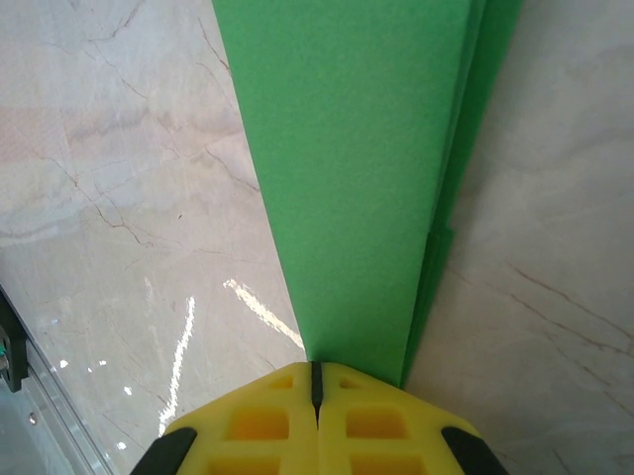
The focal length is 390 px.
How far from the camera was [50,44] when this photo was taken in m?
0.152

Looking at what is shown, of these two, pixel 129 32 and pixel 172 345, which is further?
pixel 172 345

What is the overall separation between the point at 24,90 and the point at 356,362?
0.650 ft

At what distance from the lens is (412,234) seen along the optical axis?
0.068 m

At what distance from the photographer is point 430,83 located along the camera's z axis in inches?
2.36

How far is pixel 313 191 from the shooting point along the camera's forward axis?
0.077m

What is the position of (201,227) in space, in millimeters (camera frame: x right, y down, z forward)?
(-32, -3, 114)

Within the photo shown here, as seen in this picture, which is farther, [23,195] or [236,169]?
[23,195]

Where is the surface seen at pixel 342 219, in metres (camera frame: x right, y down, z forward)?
(0.006, -0.004, 0.075)

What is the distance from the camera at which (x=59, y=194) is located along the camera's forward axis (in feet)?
0.589

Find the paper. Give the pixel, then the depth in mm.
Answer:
[357,178], 71 mm

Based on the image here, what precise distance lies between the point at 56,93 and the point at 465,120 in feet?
0.546

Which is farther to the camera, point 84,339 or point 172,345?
point 84,339

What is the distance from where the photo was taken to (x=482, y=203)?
0.209ft

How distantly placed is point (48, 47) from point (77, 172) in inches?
1.96

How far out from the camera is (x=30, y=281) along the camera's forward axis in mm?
242

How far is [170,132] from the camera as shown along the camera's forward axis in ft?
0.373

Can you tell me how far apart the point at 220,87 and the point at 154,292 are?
3.19 inches
